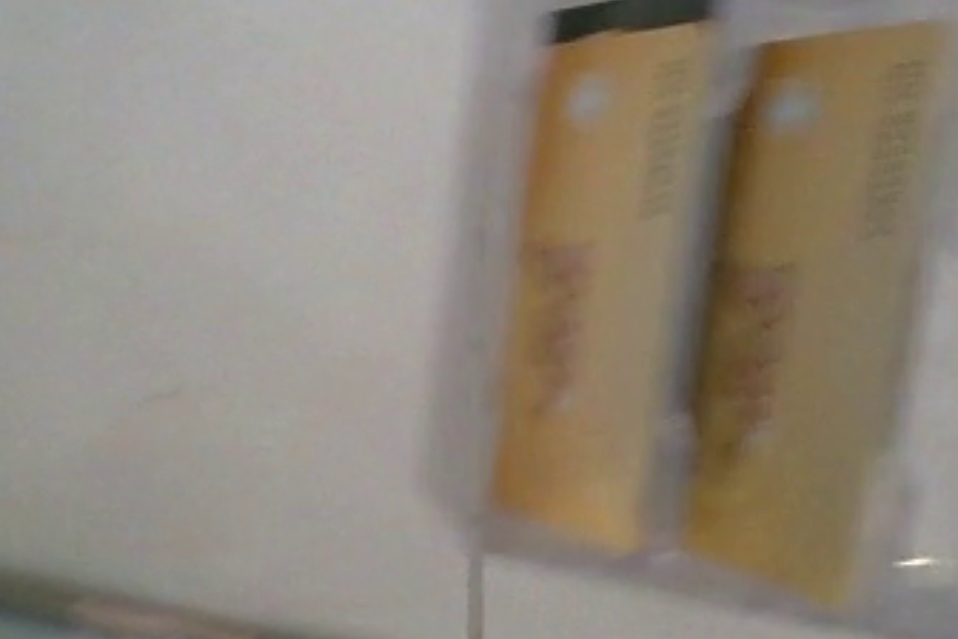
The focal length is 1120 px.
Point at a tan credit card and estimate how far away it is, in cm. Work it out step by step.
Position in the image: (808, 309)
Endpoints: (769, 580), (851, 32)
Size in the image = √((851 - 769)² + (580 - 32)²) = 554 px
Physical size ≈ 8.8 cm
Depth = focal length · physical size / size in the image = 1120 · 8.8 / 554 = 17.8 cm
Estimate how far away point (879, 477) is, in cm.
17.3
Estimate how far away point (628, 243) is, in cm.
18.7
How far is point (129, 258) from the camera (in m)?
0.244
